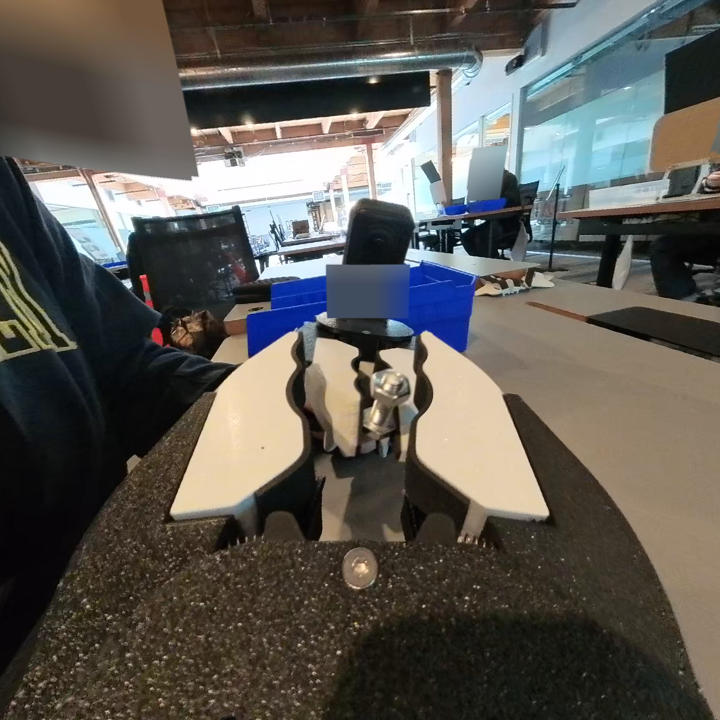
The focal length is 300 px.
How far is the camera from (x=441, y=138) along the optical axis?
4619 mm

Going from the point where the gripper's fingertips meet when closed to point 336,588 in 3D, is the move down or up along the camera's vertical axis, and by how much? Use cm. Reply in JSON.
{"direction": "down", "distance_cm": 4.5}

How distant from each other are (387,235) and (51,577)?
29.8 cm

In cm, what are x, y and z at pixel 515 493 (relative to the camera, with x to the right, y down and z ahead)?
(3.3, 2.8, 6.3)

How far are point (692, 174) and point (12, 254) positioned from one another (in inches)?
92.70

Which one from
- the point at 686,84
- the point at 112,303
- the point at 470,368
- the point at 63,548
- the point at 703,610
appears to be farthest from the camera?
the point at 686,84

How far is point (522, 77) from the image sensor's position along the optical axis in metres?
4.442

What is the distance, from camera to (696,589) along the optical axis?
0.144 m

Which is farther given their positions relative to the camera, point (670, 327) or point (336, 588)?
point (670, 327)

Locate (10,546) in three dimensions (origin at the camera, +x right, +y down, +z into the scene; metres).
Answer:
(-0.184, 0.098, 0.159)

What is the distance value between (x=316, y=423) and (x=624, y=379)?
0.312 meters

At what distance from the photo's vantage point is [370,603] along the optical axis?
4.5 centimetres

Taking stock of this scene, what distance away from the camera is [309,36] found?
3.685 m

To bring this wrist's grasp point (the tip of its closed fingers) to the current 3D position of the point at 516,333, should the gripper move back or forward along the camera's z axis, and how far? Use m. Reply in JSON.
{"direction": "forward", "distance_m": 0.305}

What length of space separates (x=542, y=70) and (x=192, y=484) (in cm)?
626.3

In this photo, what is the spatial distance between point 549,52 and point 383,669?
6.226 m

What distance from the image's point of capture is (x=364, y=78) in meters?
4.312

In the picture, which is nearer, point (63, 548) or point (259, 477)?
point (259, 477)

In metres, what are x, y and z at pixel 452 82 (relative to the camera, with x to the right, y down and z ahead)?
(1.448, -4.343, 4.731)

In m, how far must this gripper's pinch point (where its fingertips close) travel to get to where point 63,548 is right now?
0.234

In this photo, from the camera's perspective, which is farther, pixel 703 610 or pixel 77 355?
pixel 77 355

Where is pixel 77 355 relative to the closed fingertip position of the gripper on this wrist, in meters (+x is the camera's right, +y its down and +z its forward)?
(-0.216, 0.007, 0.089)

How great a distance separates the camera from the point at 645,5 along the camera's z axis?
3.003 meters

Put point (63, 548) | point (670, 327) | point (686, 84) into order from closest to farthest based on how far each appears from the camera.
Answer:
1. point (63, 548)
2. point (670, 327)
3. point (686, 84)

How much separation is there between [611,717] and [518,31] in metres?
6.472

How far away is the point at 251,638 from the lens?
0.135 feet

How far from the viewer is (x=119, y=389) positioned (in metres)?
0.285
